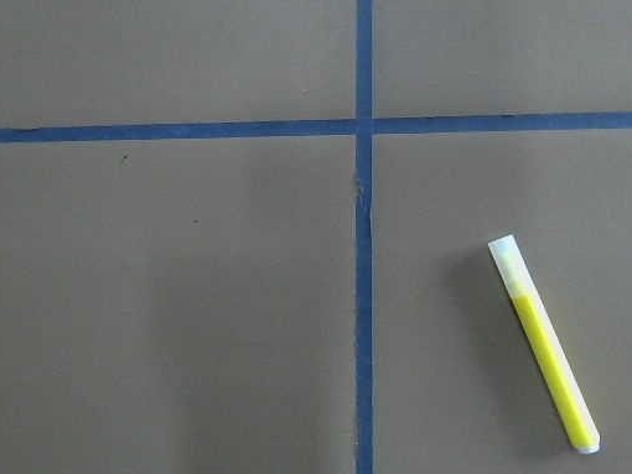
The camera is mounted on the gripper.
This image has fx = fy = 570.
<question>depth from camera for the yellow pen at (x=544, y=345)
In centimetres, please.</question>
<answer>~33.7 cm</answer>
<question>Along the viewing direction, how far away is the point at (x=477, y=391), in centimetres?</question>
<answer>~35.0 cm</answer>
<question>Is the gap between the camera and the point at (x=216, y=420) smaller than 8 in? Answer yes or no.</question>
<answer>No</answer>
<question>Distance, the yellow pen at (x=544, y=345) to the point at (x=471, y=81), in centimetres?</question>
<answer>~16.7 cm</answer>
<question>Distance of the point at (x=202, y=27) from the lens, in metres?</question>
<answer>~0.377 m</answer>
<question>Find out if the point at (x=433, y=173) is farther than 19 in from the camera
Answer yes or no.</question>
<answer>No</answer>
